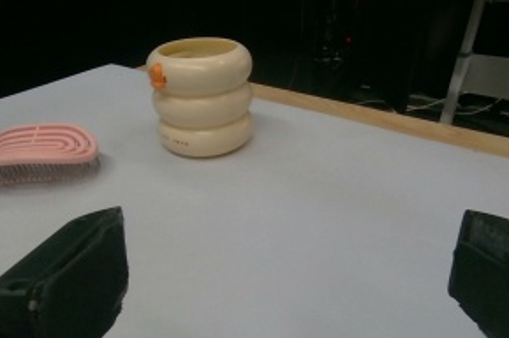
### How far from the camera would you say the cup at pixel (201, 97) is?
around 35.3 cm

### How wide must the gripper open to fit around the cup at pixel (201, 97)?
around 9.4 cm

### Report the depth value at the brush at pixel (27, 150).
around 35.0 cm

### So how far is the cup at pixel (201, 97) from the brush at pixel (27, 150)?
around 16.7 cm

